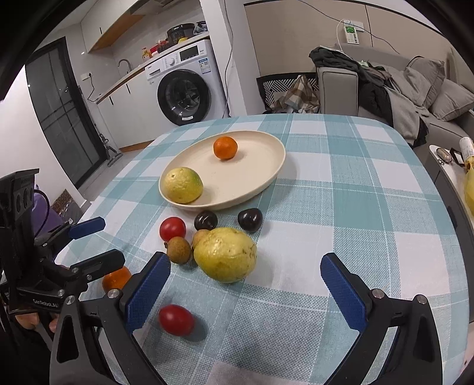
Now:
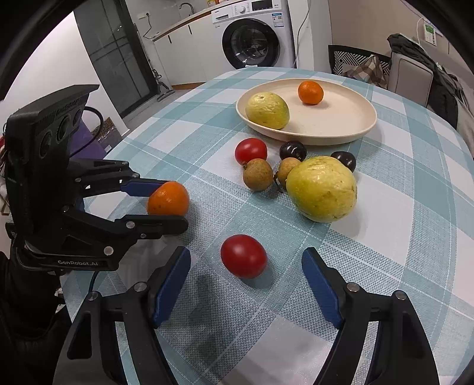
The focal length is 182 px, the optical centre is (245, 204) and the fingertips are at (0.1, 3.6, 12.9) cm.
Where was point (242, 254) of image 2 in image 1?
[173, 319]
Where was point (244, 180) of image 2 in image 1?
[168, 258]
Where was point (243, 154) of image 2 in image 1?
[165, 234]
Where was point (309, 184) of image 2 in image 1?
[204, 258]
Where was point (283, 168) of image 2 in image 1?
[195, 241]
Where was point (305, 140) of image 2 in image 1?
[214, 207]
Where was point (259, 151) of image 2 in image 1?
[177, 228]
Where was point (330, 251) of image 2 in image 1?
[248, 302]
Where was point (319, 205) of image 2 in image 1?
[217, 273]
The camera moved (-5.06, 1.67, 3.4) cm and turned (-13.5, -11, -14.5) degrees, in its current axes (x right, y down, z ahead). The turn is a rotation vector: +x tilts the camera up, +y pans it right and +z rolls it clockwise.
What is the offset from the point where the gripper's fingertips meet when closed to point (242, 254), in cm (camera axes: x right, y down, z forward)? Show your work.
In image 1: (173, 319)
Lens distortion: too large to triangulate
Depth by eye ≈ 10.8 cm
Right of the camera = (x - centre x) × depth / focal length = (242 - 245) × 10.8 / 182 = -0.2 cm
Down from the camera = (y - centre y) × depth / focal length = (254 - 204) × 10.8 / 182 = 3.0 cm
Offset = (right, down, depth) - fingertips = (-0.2, 3.0, 10.8) - (0.1, 3.6, 12.9) = (-0.3, -0.6, -2.1) cm
Between the fingers? maybe
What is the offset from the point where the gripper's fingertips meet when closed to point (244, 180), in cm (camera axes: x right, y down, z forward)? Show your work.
In image 1: (168, 258)
Lens distortion: too large to triangulate
Depth by eye ≈ 15.6 cm
Right of the camera = (x - centre x) × depth / focal length = (244 - 245) × 15.6 / 182 = -0.1 cm
Down from the camera = (y - centre y) × depth / focal length = (180 - 204) × 15.6 / 182 = -2.1 cm
Offset = (right, down, depth) - fingertips = (-0.1, -2.1, 15.6) - (0.1, 3.6, 12.9) = (-0.2, -5.7, 2.7) cm
Between the fingers? no
